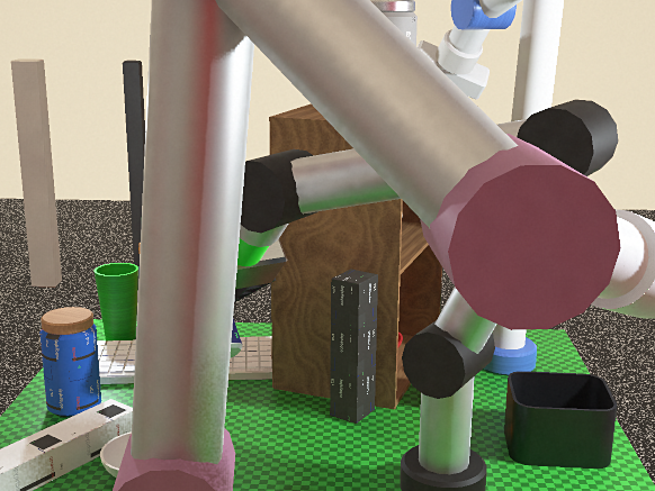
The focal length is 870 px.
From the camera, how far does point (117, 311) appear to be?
1.336m

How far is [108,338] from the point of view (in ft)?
4.454

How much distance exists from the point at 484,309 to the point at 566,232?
67 millimetres

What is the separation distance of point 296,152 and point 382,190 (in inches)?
4.34

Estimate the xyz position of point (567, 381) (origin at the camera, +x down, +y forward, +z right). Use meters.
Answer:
(0.170, 1.088, 0.300)

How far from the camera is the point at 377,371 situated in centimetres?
114.4

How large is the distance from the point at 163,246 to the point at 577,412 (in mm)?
550

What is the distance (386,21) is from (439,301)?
0.807 meters

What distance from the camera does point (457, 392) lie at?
906mm

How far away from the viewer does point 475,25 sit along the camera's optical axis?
1247 mm

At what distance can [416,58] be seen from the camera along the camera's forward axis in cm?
57.2

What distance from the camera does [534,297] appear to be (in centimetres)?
52.3

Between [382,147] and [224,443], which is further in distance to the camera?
[224,443]

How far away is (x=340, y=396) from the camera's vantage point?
1.115 meters

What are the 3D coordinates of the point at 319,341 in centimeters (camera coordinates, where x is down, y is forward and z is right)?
(12.7, 116.3, -1.1)

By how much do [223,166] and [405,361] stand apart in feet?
1.108

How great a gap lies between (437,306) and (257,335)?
0.289 metres

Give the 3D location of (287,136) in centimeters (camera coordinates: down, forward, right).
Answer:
(-13.8, 110.1, -5.0)

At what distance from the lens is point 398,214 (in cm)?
107.6
